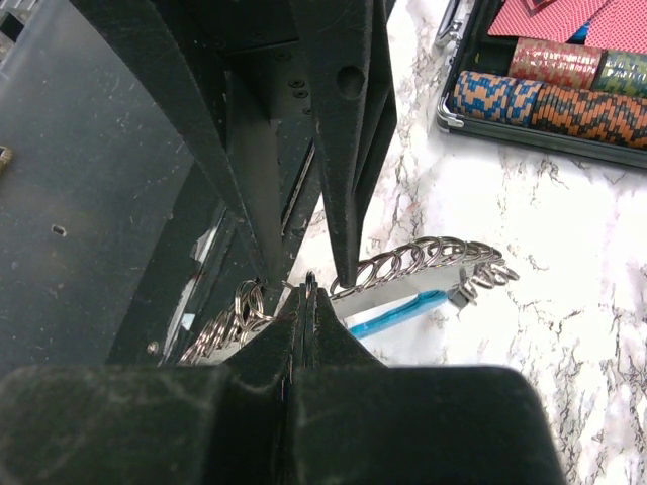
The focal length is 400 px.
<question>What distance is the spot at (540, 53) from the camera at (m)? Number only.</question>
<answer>0.344</answer>
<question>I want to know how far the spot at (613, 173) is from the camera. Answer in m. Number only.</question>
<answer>0.343</answer>
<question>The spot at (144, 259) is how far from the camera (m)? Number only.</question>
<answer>0.422</answer>
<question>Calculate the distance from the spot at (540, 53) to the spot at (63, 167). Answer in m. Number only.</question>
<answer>0.540</answer>
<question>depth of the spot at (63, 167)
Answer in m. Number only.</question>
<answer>0.489</answer>
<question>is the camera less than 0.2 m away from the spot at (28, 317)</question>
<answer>Nope</answer>
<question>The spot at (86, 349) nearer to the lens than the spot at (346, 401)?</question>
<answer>Nope</answer>
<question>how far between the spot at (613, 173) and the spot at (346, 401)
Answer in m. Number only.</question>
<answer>0.405</answer>
